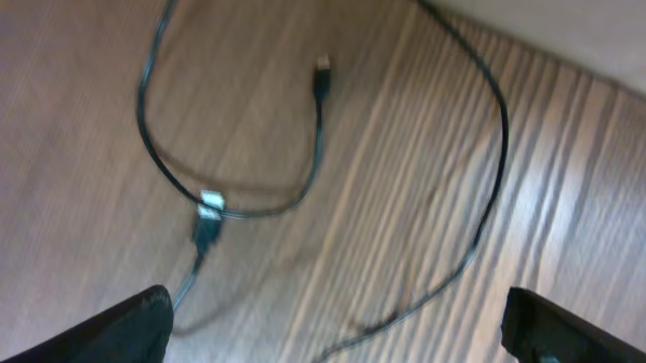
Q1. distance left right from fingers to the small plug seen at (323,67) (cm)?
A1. 1.3 to the left

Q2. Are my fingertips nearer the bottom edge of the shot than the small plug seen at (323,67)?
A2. yes

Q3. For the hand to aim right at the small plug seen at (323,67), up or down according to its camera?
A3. up

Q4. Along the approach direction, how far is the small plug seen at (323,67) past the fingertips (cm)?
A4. 14.8

